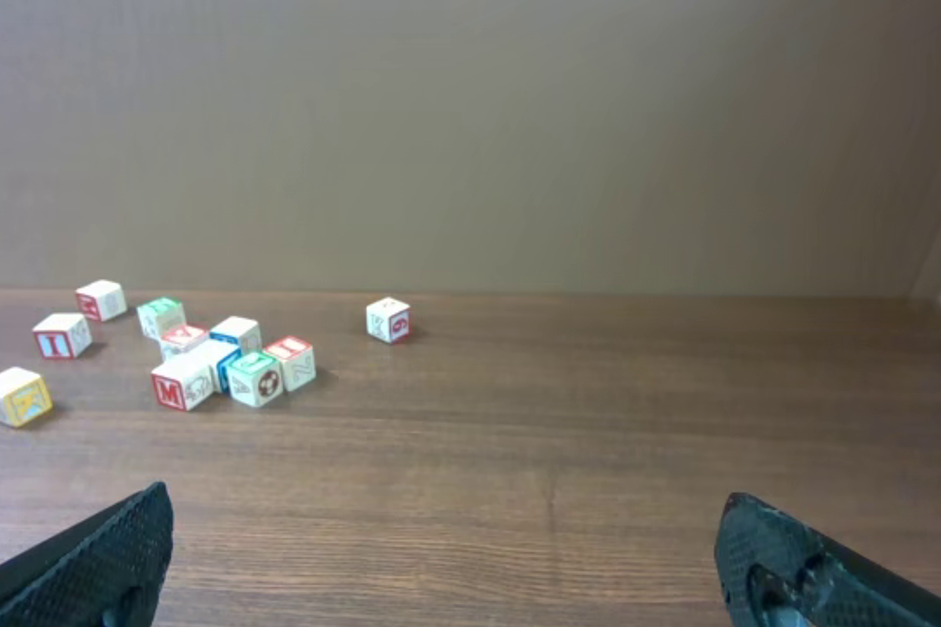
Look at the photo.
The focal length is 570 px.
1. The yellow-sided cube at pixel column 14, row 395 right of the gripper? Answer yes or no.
No.
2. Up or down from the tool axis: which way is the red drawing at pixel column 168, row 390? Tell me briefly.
Move down.
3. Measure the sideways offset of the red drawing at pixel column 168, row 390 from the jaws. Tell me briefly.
It's 214 millimetres to the left.
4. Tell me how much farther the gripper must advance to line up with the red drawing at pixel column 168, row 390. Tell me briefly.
294 millimetres in the pointing direction.
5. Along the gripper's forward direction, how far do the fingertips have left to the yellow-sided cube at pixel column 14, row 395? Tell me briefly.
272 millimetres from the fingertips.
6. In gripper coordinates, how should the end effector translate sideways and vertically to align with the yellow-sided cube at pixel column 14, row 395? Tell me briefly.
Shift 315 millimetres to the left and 153 millimetres down.
